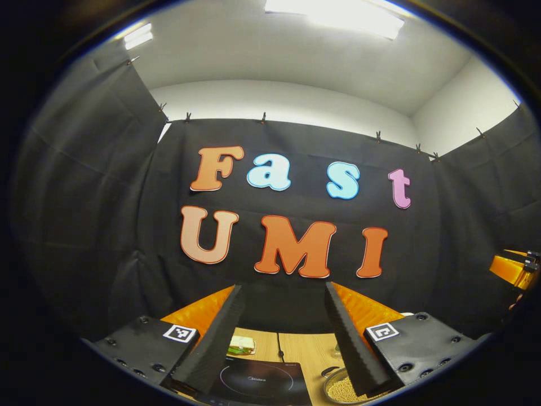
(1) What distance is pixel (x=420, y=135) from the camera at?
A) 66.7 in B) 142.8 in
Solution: A
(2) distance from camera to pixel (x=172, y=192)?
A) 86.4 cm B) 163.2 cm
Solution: A
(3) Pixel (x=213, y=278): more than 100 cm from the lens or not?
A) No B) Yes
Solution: A
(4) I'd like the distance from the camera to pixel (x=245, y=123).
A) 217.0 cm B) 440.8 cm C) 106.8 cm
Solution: C
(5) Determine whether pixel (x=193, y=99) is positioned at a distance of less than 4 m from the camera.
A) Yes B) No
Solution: A
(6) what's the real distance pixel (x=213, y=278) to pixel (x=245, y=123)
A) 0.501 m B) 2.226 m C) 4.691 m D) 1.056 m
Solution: D
